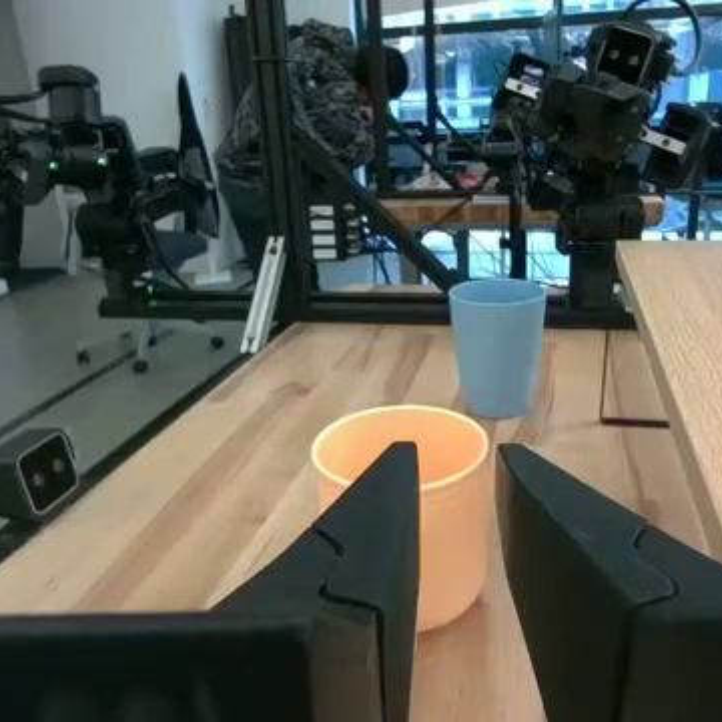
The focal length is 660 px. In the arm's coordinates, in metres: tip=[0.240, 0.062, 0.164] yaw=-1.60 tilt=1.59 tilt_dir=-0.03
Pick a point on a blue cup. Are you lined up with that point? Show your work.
Blue cup: at (496, 307)
Where the gripper would land, going straight down: (475, 655)
Offset right in the picture: about 0.052 m
Offset up in the picture: about 0.381 m
Picture right, in the arm's axes = (cos(yaw), sin(yaw)) = (cos(-1.60), sin(-1.60)) = (-0.029, -1.000)
Picture up, in the arm's axes = (-sin(yaw), cos(yaw)) = (1.000, -0.029)
Move = offset right * picture right + offset up * picture up = 0.052 * (-0.029, -1.000) + 0.381 * (1.000, -0.029) = (0.379, -0.063) m
Target = tip + move = (0.240, 0.062) + (0.379, -0.063) = (0.619, -0.001) m
Distance to move = sqrt(0.379^2 + (-0.063)^2) = 0.384 m
Lined up (within 0.02 m)? 0.384 >= 0.02, so no
